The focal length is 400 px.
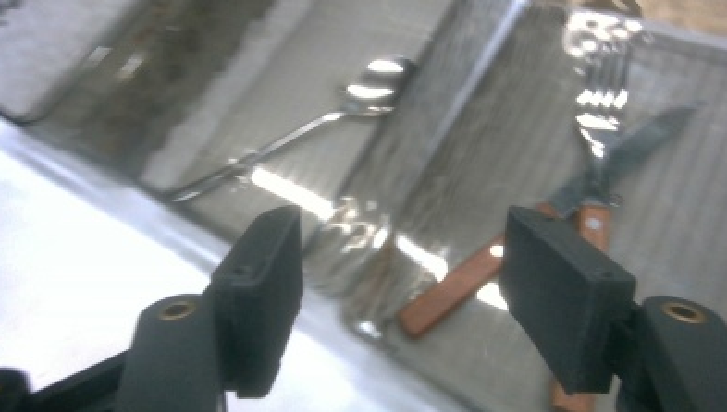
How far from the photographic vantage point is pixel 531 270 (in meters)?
0.087

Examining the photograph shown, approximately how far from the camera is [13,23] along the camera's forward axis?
396 millimetres

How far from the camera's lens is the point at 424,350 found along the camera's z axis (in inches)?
7.99

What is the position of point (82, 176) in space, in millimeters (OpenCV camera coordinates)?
(-211, -22, 302)

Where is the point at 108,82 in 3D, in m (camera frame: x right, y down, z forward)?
(-0.159, -0.077, 0.250)

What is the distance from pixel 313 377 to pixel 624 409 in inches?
6.64

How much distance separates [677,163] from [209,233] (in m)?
0.276

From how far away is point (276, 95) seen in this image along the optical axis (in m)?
0.295

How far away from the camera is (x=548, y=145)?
0.236 meters

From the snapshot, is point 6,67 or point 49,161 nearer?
point 49,161

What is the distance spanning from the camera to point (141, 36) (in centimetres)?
28.8

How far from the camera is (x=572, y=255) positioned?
0.075m

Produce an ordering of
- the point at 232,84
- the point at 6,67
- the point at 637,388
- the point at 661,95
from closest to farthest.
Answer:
the point at 637,388 → the point at 661,95 → the point at 232,84 → the point at 6,67

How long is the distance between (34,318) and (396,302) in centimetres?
23.5

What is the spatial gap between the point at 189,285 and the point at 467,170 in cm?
18.2

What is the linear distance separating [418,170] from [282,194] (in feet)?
0.289

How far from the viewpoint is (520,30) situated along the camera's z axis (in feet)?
0.895

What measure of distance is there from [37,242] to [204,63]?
0.586 ft

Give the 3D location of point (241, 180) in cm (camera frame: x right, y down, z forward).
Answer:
(-8.1, -1.7, 26.9)

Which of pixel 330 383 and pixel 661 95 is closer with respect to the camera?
pixel 330 383

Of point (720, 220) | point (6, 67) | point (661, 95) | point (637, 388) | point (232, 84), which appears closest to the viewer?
point (637, 388)

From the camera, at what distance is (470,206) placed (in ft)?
0.751

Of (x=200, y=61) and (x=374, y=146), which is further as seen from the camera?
(x=200, y=61)
